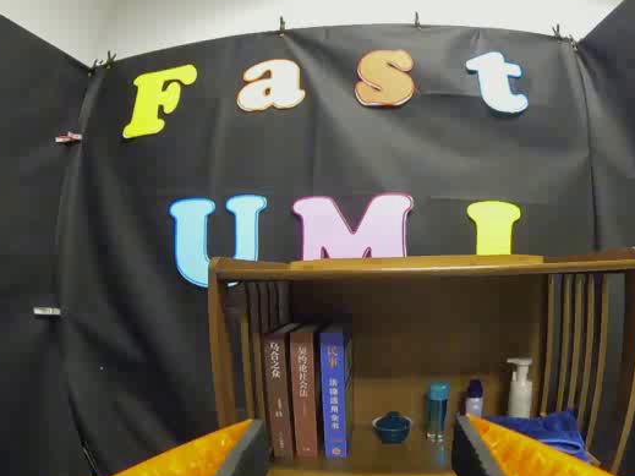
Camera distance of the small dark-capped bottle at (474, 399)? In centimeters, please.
roughly 63.4 centimeters

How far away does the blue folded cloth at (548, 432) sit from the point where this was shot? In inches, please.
roughly 18.8 inches

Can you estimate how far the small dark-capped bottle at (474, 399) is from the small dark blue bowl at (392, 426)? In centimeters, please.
roughly 16.2 centimeters

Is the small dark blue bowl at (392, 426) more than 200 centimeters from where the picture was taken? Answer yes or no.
no

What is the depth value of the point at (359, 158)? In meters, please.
roughly 1.160 meters

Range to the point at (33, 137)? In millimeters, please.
roughly 1122 millimeters

